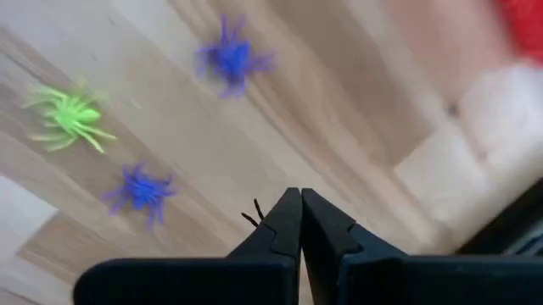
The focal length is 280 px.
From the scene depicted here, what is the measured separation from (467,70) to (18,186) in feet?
0.760

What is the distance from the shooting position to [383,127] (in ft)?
0.497

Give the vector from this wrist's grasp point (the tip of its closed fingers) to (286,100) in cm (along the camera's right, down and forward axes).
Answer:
(-0.6, -4.4, 2.7)

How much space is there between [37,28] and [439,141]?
7.96 inches

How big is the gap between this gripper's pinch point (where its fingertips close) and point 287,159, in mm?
40

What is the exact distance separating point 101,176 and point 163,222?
37 mm

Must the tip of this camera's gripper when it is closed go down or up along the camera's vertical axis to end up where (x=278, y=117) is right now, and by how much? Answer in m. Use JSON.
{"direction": "up", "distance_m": 0.036}

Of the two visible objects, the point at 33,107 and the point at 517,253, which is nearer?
the point at 33,107

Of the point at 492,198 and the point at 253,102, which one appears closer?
the point at 253,102

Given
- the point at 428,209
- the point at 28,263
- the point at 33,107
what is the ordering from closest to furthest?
the point at 33,107, the point at 28,263, the point at 428,209

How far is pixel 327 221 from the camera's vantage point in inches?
2.96

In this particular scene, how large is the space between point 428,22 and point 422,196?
0.331 feet

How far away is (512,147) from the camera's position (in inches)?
6.90

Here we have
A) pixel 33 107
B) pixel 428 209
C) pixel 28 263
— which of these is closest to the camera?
pixel 33 107

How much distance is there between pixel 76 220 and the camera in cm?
13.3

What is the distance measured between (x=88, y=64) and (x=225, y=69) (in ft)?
0.184

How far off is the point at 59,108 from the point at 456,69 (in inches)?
7.69

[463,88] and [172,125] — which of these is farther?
[463,88]

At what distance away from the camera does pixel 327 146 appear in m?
0.148

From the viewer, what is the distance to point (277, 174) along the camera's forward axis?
0.147 metres

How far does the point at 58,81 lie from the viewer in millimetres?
113

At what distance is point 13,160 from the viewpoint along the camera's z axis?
119 mm

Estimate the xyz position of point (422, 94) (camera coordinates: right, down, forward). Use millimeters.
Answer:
(80, -32, 150)

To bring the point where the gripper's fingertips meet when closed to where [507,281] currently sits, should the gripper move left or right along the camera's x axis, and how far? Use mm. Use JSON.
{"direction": "right", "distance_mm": 19}

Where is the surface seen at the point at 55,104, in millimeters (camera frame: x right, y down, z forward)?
(-94, -21, 115)

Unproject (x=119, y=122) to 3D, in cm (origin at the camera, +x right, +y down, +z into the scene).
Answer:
(-7.1, -1.4, 12.3)

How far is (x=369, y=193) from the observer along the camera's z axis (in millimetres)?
164
